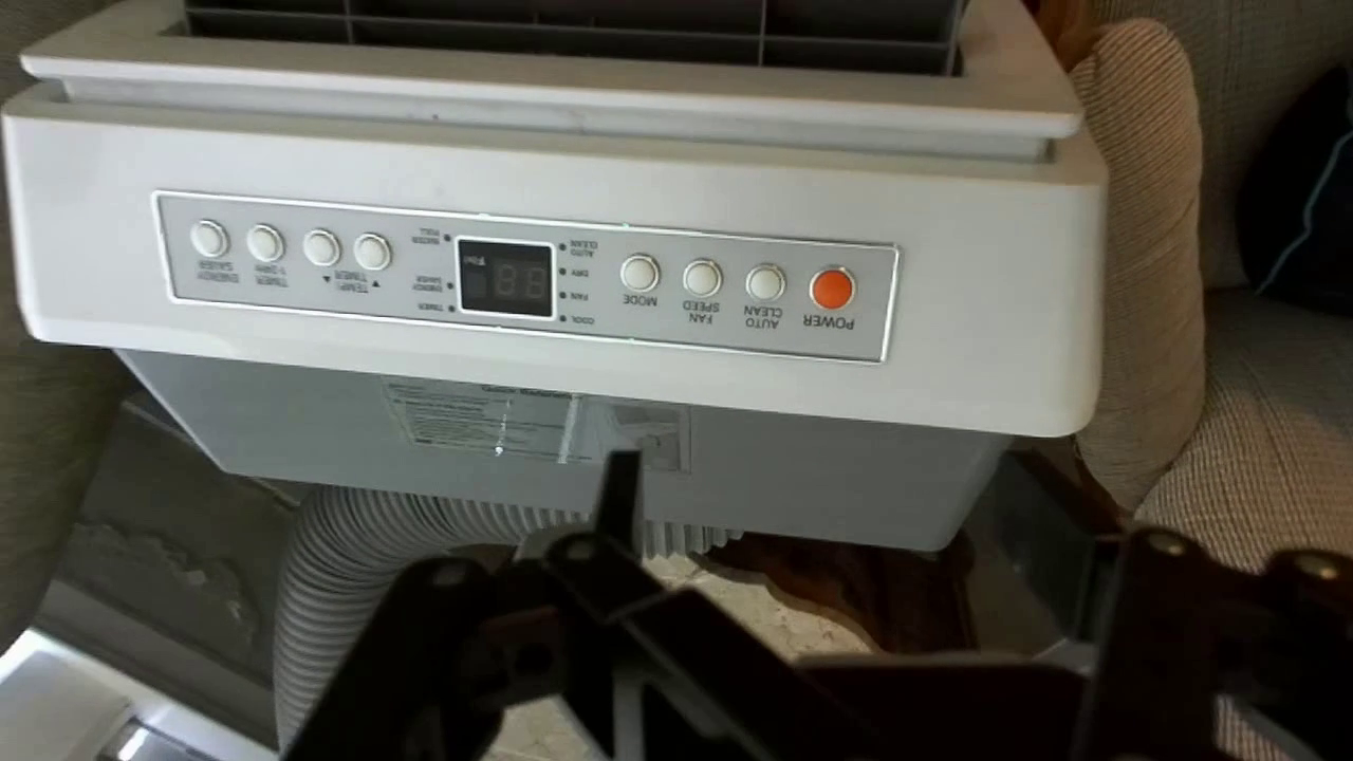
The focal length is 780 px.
Down or up: in the picture, where is the orange button seen at (x=833, y=283) compared with the ribbed hose seen at (x=364, y=532)? Answer: up
The ribbed hose seen at (x=364, y=532) doesn't move, so does the digital display seen at (x=504, y=267) have to travel farther from the camera or closer to the camera to get to it? Answer: farther
Pick the orange button seen at (x=833, y=283) as your reference: is the ribbed hose seen at (x=364, y=532) to the left or to the right in the frame? Answer: left
For the digital display seen at (x=504, y=267), the stationary target, which direction must the orange button seen at (x=833, y=283) be moved horizontally in the image? Answer: left
Which way, closer to the camera or farther from it, must the orange button seen at (x=833, y=283) be carried to arrive at the ribbed hose seen at (x=364, y=532)? Answer: farther
For moving the digital display seen at (x=504, y=267) to the ribbed hose seen at (x=364, y=532), state the direction in the image: up or down. Answer: down
